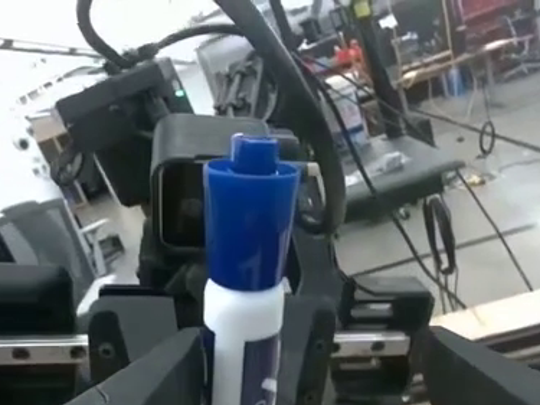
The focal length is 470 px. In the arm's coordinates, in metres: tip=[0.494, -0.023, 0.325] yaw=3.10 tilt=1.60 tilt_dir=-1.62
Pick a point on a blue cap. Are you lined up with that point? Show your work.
Blue cap: pixel (252, 182)
Spot straight below the gripper: (313, 341)
Gap right in the picture ≈ -0.003 m
Gap up in the picture ≈ -0.010 m (measured in the arm's xy plane; from this camera angle, the point appears above the landing spot)
Picture right, in the arm's axes = (cos(yaw), sin(yaw)) = (cos(3.10), sin(3.10)) = (-0.999, 0.042)
Picture up, in the arm's axes = (-sin(yaw), cos(yaw)) = (-0.042, -0.999)
Move = gap right × picture right + gap up × picture up = -0.003 × (-0.999, 0.042) + (-0.010) × (-0.042, -0.999) = (0.003, 0.010) m
New position = tip + move = (0.494, -0.023) + (0.003, 0.010) = (0.497, -0.013) m
Distance to move = √(0.003² + 0.010²) = 0.010 m
Lined up (within 0.02 m)? 0.010 < 0.02, so yes
